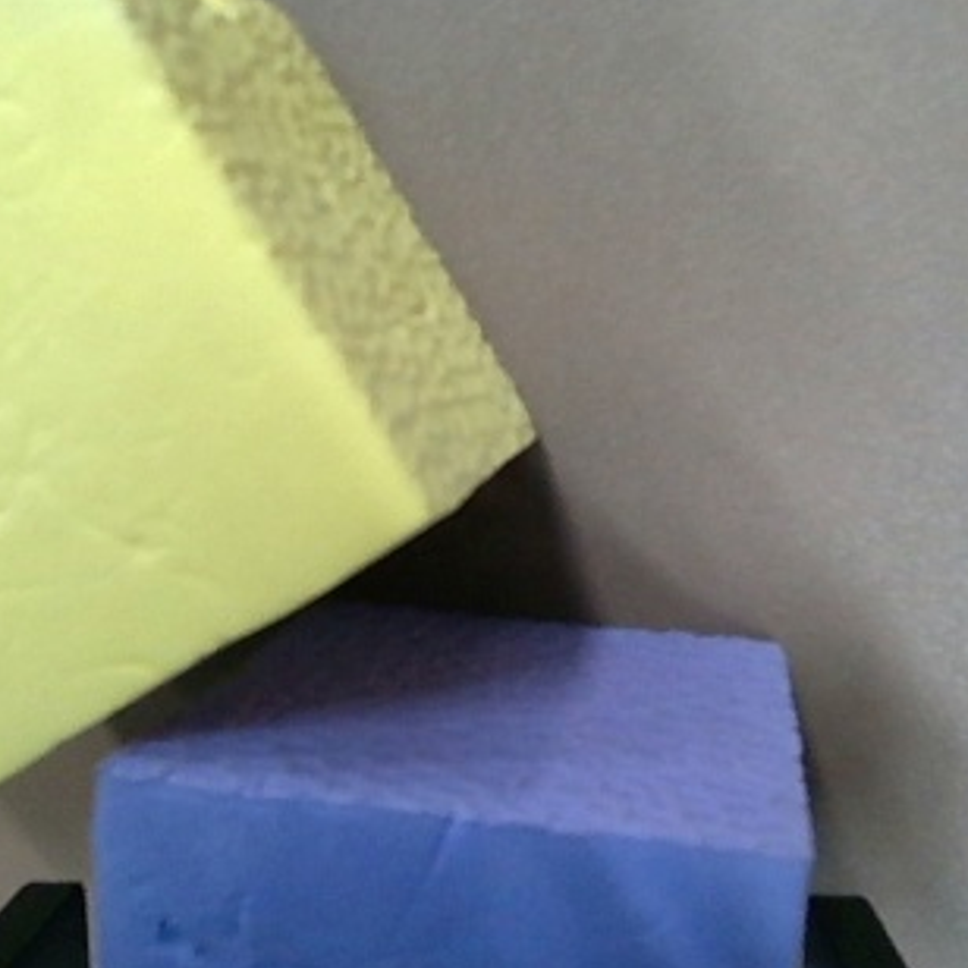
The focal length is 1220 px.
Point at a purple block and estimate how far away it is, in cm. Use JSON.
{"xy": [457, 884], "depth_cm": 10.3}
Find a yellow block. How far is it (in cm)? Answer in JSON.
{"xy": [23, 344], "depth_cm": 9.6}
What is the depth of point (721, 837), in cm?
10.0
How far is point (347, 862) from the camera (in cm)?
10.4
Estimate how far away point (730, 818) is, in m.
0.103
